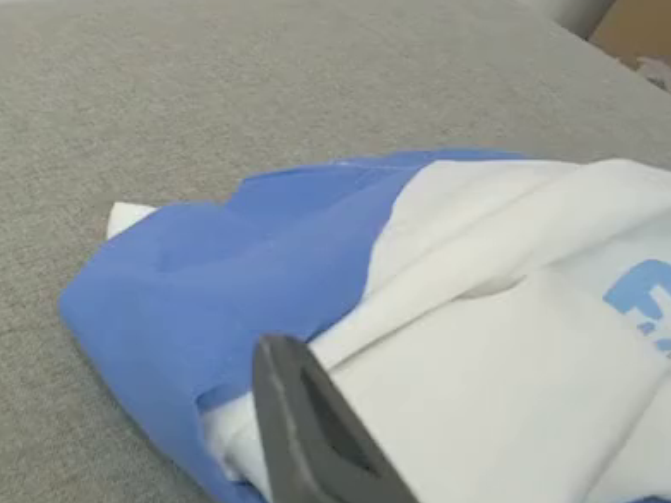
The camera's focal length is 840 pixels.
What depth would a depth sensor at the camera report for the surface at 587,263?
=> Approximately 9.0 inches.
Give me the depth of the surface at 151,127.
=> Depth: 12.9 inches.
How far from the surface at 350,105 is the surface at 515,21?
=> Best guess: 9.3 inches.
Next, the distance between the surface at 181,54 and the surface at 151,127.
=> About 3.0 inches, straight-line.
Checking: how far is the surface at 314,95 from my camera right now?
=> About 15.7 inches.
